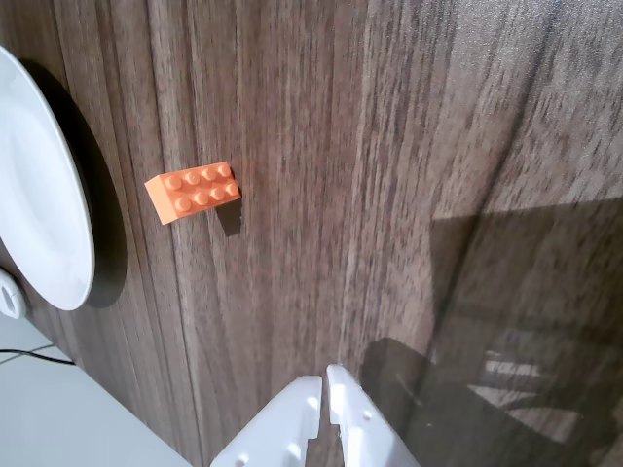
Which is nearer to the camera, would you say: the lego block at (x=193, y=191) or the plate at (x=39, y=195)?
the lego block
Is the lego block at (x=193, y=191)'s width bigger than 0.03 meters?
no
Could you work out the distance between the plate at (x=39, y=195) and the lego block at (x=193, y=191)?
around 0.209 meters
